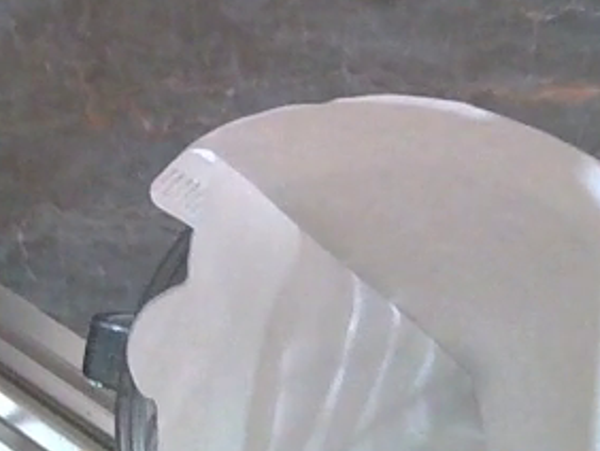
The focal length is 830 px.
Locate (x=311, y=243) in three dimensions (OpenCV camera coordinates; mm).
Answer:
(2, 3, 154)

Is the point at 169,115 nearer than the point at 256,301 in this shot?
No

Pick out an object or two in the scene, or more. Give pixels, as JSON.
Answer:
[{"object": "white paper coffee filter", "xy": [381, 324]}]

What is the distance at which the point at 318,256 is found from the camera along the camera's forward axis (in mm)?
156

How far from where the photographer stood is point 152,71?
35.9 cm

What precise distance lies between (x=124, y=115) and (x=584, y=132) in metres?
0.190

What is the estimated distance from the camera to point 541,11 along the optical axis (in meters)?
0.309

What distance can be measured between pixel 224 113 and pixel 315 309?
7.84 inches

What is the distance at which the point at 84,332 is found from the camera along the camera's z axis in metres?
0.362

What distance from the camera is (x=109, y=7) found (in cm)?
36.8

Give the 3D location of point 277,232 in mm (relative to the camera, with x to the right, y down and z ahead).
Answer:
(-4, 1, 149)

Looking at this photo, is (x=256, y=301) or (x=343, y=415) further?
(x=343, y=415)

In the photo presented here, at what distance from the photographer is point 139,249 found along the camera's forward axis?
13.99 inches

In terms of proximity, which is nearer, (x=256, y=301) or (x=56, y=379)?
(x=256, y=301)

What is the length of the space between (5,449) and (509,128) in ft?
1.027

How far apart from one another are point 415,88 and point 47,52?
0.562 feet

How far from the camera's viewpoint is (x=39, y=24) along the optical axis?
1.243 feet

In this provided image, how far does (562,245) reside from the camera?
0.134 meters
